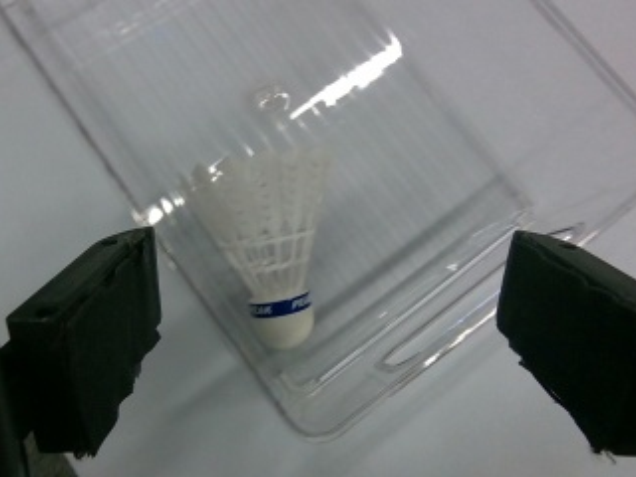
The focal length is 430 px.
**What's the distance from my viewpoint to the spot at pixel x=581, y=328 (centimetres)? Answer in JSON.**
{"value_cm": 7.8}

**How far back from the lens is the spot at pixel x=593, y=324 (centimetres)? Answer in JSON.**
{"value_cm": 7.6}

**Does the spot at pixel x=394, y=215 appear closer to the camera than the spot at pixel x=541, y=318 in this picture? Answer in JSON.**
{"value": false}

